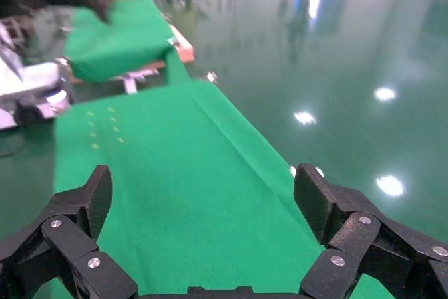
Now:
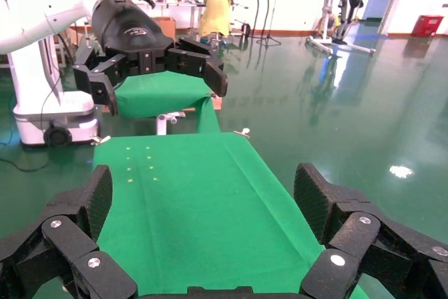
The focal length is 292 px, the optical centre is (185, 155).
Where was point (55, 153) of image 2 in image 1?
[30, 133]
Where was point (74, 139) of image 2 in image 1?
[46, 115]
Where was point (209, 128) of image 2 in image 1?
[178, 77]
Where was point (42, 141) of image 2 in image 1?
[13, 123]
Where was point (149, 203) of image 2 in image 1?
[117, 167]
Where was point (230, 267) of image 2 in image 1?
[204, 216]
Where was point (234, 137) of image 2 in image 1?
[202, 84]
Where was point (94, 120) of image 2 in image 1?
[62, 92]
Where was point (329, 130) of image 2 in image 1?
[308, 63]
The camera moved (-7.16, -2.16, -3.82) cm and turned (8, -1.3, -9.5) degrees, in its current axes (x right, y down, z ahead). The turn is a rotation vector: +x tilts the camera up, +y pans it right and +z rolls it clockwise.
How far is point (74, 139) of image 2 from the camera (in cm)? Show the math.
Match in image 1: (46, 115)
Lens distortion: small
Without the rotation = (46, 115) rotated by (-8, 1.3, 9.5) degrees = (61, 135)
Disparity in x = 61 - 74 = -13 px
Pixels from centre = 61 - 185 = -124 px
Depth = (focal length * move right - pixels from centre * move ahead) / disparity = (292 * (-7.16) - (-124) * (-3.82)) / (-13) = (-2090.72 - 473.68) / (-13) = -2564.4 / (-13) = 197.3 cm
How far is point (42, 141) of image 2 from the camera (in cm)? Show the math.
Match in image 1: (13, 123)
Lens distortion: small
Without the rotation = (13, 123) rotated by (-8, 1.3, 9.5) degrees = (28, 137)
Disparity in x = 28 - 42 = -14 px
Pixels from centre = 28 - 185 = -157 px
Depth = (focal length * move right - pixels from centre * move ahead) / disparity = (292 * (-7.16) - (-157) * (-3.82)) / (-14) = (-2090.72 - 599.74) / (-14) = -2690.46 / (-14) = 192.2 cm
